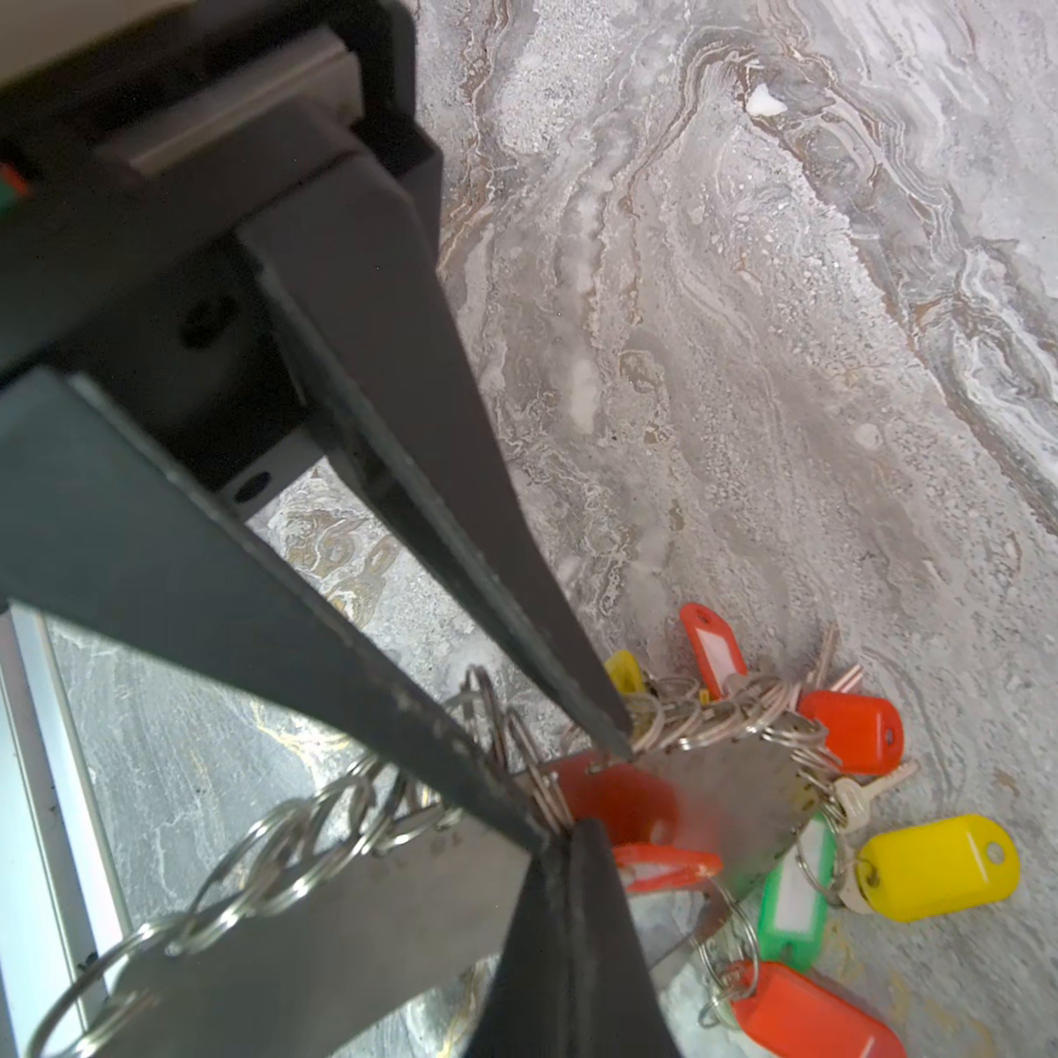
From where this photo was taken, how far away is the yellow-tagged key seen at (936, 868)?
1) 559 millimeters 2) 174 millimeters 3) 378 millimeters 4) 256 millimeters
2
Length of the yellow-tagged key seen at (936, 868) (longest side)?
1) 44 millimeters 2) 32 millimeters
1
How far away does the red-tagged key seen at (707, 629) sit from the point where this was shot?
1) 205 millimeters 2) 290 millimeters 3) 409 millimeters 4) 145 millimeters
1
